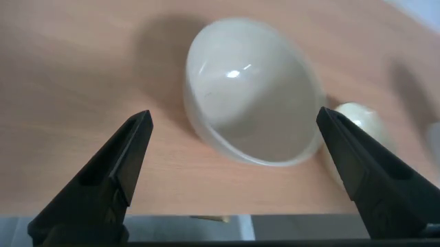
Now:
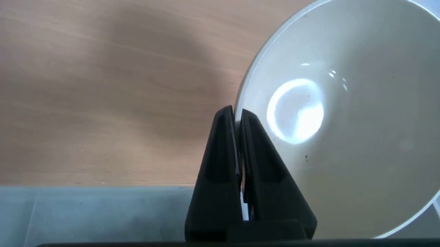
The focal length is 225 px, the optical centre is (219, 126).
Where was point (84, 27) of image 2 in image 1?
[73, 31]
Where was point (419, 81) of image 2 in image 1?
out of view
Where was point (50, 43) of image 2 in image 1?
[30, 49]
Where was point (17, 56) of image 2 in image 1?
out of view
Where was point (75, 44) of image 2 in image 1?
[61, 51]
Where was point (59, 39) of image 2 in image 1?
[41, 44]
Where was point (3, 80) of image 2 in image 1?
out of view
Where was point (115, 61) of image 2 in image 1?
[106, 72]
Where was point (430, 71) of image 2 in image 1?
out of view
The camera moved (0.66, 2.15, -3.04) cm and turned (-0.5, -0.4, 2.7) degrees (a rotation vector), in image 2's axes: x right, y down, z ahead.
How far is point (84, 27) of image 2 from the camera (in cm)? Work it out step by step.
Same point in image 1: (73, 31)
Lens distortion: small
Without the rotation = (73, 31) rotated by (0.5, 0.4, -2.7) degrees = (70, 36)
Parallax in x = 70 − 84 = -14 px
Pixels from centre = 70 − 219 = -149 px
Depth = (focal length × move right − pixels from centre × move ahead) / parallax = (225 × 0.66 − (-149) × (-3.04)) / (-14) = (148.5 − 452.96) / (-14) = -304.46 / (-14) = 21.7 cm
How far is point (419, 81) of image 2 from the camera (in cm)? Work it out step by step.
Same point in image 1: out of view, so can't triangulate
Estimated depth ≈ 14.6 cm
